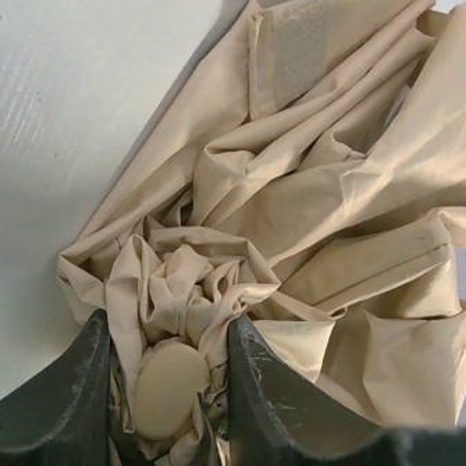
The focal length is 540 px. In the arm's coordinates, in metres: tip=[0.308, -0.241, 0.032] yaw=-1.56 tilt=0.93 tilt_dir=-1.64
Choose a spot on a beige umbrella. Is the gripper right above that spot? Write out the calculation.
Beige umbrella: at (344, 185)
Where the gripper would land: (108, 276)
Gap right in the image ≈ 0.060 m
Gap up in the image ≈ 0.013 m
Image right, in the arm's axes = (cos(yaw), sin(yaw)) = (cos(-1.56), sin(-1.56)) = (0.011, -1.000)
Image up, in the arm's axes = (-sin(yaw), cos(yaw)) = (1.000, 0.011)
Move = gap right × image right + gap up × image up = 0.060 × (0.011, -1.000) + 0.013 × (1.000, 0.011) = (0.014, -0.060) m
New position = tip + move = (0.308, -0.241) + (0.014, -0.060) = (0.322, -0.301) m
Distance to move = √(0.014² + (-0.060)²) = 0.062 m
Lined up (within 0.02 m)? 0.062 ≥ 0.02, so no
